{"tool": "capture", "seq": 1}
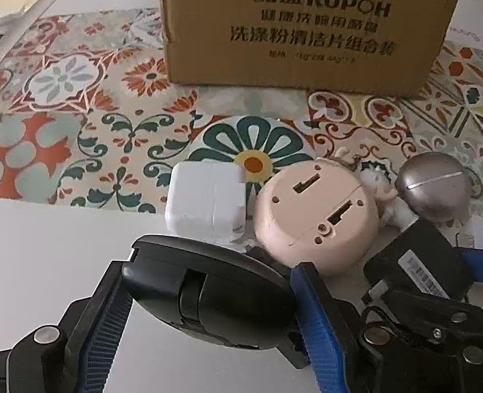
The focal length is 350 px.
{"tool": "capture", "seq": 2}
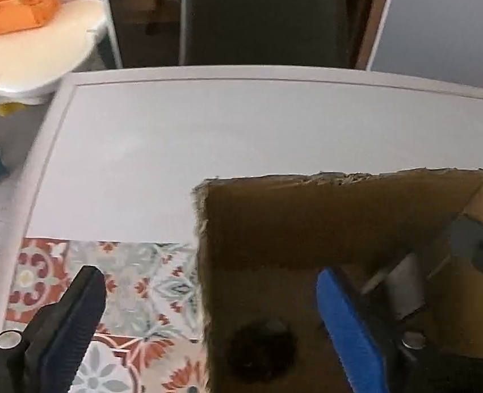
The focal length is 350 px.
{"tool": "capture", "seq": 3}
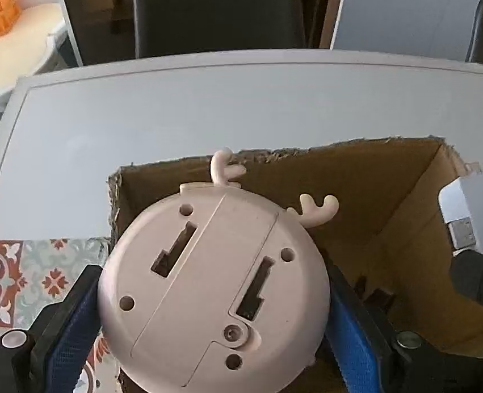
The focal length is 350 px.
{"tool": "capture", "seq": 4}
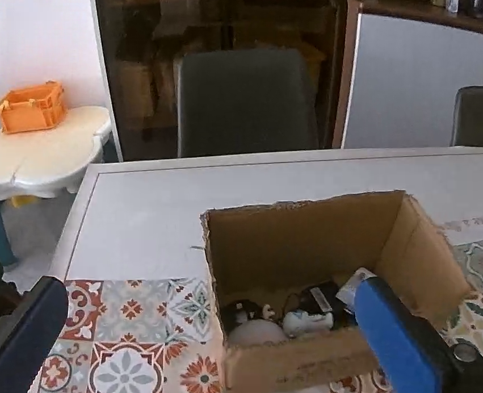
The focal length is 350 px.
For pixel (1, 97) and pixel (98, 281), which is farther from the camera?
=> Pixel (1, 97).
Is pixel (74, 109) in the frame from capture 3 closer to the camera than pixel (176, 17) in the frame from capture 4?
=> Yes.
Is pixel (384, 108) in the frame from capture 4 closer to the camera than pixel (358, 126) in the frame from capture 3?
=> No.
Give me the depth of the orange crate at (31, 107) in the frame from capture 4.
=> Approx. 121.5 centimeters.
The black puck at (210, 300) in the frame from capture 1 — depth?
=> Approx. 9.5 centimeters.
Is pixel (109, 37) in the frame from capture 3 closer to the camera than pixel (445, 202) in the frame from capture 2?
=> No.
